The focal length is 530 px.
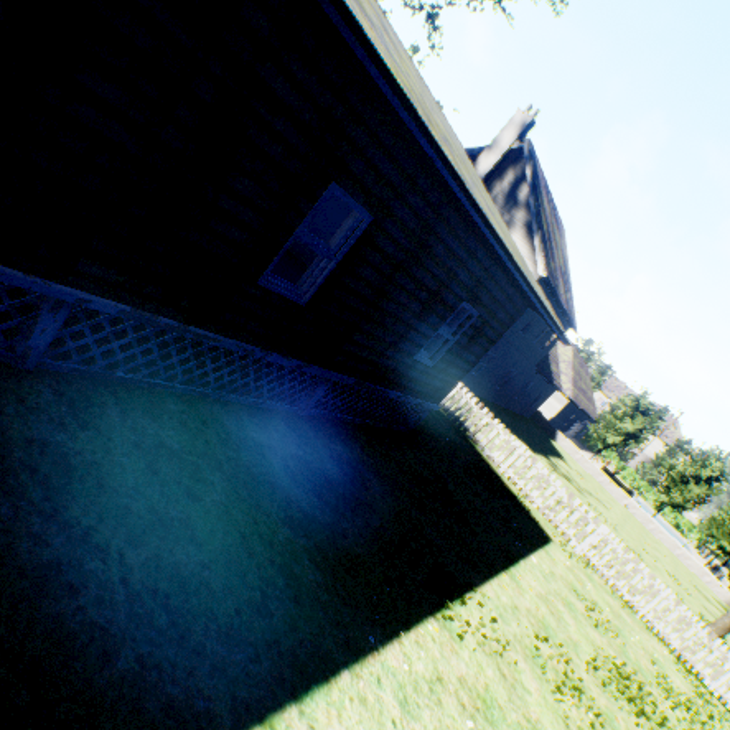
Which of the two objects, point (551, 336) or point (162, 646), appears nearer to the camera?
point (162, 646)

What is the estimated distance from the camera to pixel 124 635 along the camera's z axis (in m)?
3.94

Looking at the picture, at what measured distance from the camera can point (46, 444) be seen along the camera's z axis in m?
5.04

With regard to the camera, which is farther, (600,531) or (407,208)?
(600,531)

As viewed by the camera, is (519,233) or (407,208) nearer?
(407,208)

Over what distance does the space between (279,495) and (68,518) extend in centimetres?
300

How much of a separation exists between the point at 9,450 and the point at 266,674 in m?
3.02

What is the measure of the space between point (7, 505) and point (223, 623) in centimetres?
205

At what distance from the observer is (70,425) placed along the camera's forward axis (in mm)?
5453

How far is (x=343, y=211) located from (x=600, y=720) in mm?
14189

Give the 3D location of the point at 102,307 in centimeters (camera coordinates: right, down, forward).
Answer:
(-275, -59, 568)

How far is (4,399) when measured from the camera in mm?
5137

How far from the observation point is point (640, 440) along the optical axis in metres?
42.5

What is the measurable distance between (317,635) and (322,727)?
995 mm

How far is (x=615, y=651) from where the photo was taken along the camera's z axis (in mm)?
11445

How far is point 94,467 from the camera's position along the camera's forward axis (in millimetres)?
5207

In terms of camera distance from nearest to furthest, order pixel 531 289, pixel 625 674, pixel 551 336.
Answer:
pixel 531 289 < pixel 625 674 < pixel 551 336

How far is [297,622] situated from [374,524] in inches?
124

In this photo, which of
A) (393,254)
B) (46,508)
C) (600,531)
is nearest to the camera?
(46,508)

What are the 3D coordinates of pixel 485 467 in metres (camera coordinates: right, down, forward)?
(4.05, 3.44, 17.42)

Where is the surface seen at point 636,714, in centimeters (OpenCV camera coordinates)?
(509, 653, 927)

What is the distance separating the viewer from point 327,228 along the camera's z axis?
16782 millimetres

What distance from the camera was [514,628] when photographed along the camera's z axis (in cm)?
879
